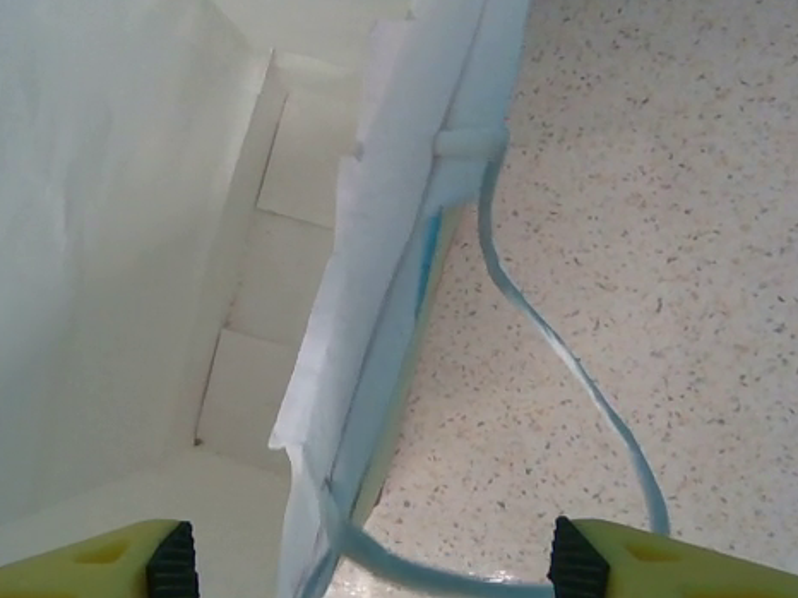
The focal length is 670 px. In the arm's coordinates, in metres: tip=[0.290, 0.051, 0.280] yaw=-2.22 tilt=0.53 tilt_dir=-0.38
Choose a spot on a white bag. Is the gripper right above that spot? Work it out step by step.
White bag: at (91, 100)
Going straight down, the gripper lands at: (448, 391)
Offset right in the image ≈ -0.115 m
Offset up in the image ≈ 0.111 m
Image right, in the arm's axes = (cos(yaw), sin(yaw)) = (cos(-2.22), sin(-2.22)) = (-0.605, -0.797)
Image up, in the arm's axes = (-sin(yaw), cos(yaw)) = (0.797, -0.605)
Move = offset right × image right + offset up × image up = -0.115 × (-0.605, -0.797) + 0.111 × (0.797, -0.605) = (0.158, 0.025) m
Target = tip + move = (0.290, 0.051) + (0.158, 0.025) = (0.448, 0.076) m
Length of the move = √(0.158² + 0.025²) = 0.160 m
Lined up (within 0.02 m)? 0.160 ≥ 0.02, so no
